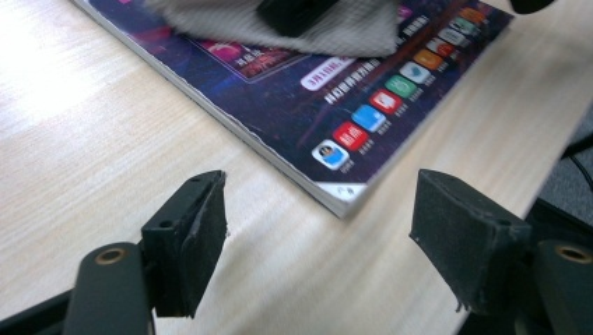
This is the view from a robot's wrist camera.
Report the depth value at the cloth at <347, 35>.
15.9 centimeters or so.
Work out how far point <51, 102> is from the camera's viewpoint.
About 15.1 centimeters from the camera.
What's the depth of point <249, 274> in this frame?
Approximately 11.3 centimeters.
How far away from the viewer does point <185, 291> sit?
I'd estimate 6.7 centimeters.
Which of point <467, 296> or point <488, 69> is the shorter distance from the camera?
point <467, 296>
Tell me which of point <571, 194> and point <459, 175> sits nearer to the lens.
It looks like point <459, 175> is nearer.
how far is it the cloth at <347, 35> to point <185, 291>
Approximately 14.4 centimeters.
